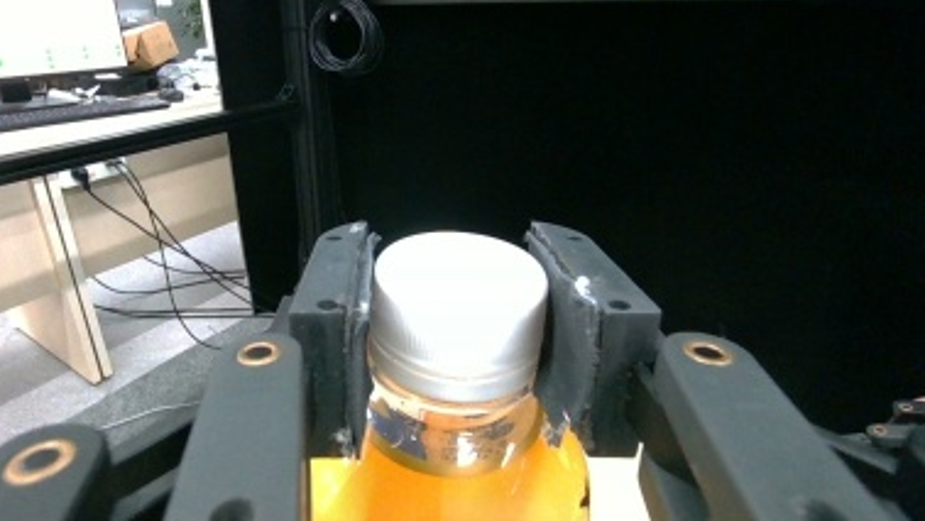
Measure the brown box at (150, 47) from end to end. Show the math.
True size ≈ 14.2 cm
Edge pixels: (144, 25), (156, 67)
Size in the image = √((156 - 144)² + (67 - 25)²) = 44 px
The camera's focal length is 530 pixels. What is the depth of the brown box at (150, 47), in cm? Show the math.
Distance = focal length × true size / size in the image = 530 × 14.2 / 44 = 171.0 cm
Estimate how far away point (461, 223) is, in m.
1.28
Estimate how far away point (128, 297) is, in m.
1.95
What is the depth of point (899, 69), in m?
0.78
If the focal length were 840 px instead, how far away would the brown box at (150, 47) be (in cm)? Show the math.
Distance = focal length × true size / size in the image = 840 × 14.2 / 44 = 271.1 cm
